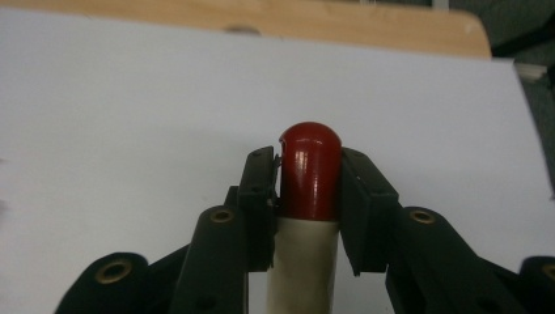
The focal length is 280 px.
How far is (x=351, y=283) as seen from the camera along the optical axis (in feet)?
0.530

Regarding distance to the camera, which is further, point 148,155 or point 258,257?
point 148,155

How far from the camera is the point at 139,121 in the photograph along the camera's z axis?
0.724 feet

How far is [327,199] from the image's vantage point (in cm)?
9.2

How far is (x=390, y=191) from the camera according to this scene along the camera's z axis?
2.94 inches

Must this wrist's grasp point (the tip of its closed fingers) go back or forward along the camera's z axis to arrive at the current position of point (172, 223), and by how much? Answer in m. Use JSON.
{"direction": "forward", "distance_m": 0.068}

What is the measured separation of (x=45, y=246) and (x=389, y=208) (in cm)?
20.4

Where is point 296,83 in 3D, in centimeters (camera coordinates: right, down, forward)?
(1.7, -6.2, 23.7)

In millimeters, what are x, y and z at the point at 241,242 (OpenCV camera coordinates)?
(-8, 19, 63)

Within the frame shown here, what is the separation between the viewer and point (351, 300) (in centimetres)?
15.7

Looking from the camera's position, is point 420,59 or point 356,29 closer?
point 420,59

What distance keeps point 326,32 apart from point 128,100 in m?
0.204

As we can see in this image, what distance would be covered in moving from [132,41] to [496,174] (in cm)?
32.1

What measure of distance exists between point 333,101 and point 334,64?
0.137 ft

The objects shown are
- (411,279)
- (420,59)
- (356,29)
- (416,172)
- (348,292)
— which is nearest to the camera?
(411,279)

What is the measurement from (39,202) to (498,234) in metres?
0.296

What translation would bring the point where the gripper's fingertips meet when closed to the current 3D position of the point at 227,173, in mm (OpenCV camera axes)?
(-43, 3, 85)

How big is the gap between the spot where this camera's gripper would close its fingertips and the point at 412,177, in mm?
117

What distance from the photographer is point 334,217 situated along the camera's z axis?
0.093m

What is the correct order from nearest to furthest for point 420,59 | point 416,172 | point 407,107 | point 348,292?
point 348,292 → point 416,172 → point 407,107 → point 420,59

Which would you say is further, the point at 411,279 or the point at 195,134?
the point at 195,134

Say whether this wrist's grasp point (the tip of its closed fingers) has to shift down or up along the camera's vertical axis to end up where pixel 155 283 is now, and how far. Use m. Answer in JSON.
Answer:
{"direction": "down", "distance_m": 0.020}

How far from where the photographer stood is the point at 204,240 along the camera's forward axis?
0.063 metres

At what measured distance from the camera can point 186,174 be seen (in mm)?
198

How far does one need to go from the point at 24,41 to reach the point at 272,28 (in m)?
0.241

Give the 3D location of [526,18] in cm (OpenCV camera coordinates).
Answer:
(111.8, -62.0, 126.3)

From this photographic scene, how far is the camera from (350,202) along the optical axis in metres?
0.086
